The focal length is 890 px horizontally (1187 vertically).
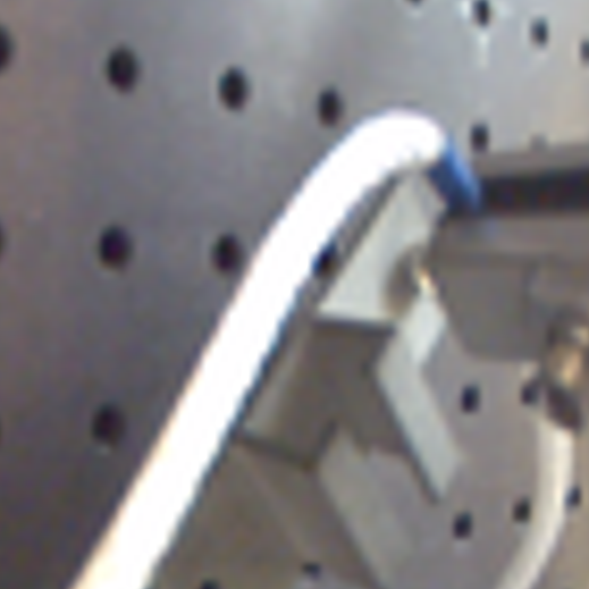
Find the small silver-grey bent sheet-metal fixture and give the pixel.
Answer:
(366,458)

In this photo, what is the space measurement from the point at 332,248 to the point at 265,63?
0.034 meters

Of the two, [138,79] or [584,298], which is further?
[138,79]

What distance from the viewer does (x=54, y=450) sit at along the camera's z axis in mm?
151

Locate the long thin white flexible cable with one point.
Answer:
(239,399)

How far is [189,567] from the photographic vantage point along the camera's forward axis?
16.6 centimetres

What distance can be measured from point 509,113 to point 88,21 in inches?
4.58

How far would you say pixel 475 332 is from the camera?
5.16 inches

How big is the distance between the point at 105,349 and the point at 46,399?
0.013 metres

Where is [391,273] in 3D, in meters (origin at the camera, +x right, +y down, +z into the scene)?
(0.021, -0.003, 0.194)

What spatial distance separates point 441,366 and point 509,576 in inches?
1.98

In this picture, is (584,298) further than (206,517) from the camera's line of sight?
No

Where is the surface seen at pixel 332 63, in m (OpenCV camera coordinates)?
(0.008, -0.037, 0.186)

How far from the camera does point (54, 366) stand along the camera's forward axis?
15.1cm

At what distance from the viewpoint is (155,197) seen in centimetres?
16.1

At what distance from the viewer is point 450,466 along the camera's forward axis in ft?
0.565

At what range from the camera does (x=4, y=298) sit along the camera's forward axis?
14.4cm

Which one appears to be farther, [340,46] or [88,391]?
[340,46]

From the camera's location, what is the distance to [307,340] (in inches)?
7.07
